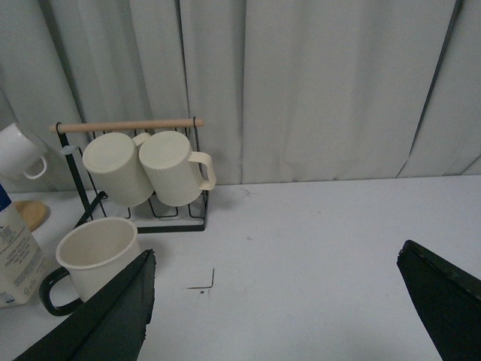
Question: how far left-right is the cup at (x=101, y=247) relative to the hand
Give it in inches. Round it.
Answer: 8 to the left

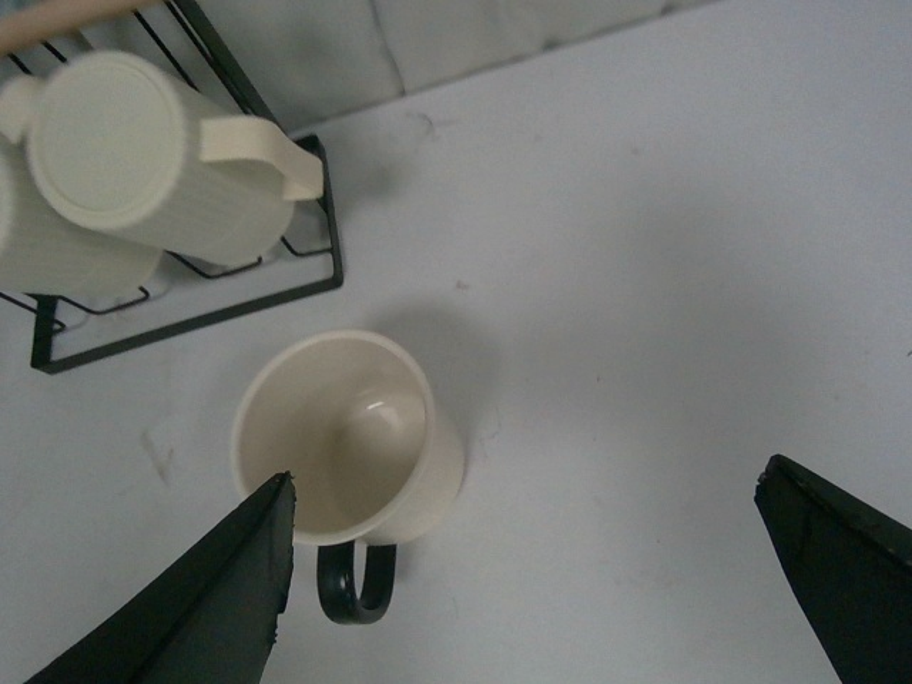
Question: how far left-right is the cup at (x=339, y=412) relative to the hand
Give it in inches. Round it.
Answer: 3 to the left

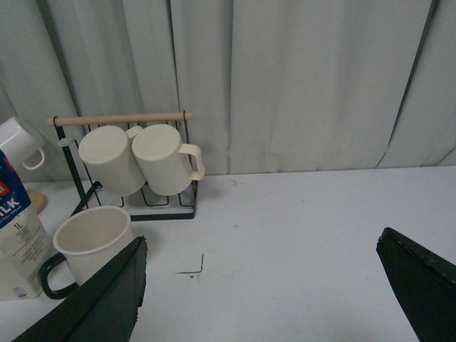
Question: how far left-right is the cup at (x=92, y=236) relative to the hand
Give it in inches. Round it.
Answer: 8 to the left

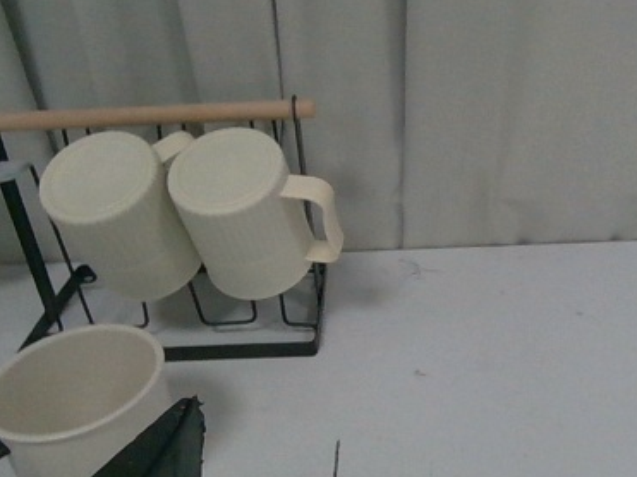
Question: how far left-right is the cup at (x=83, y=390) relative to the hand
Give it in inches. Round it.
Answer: 8 to the left

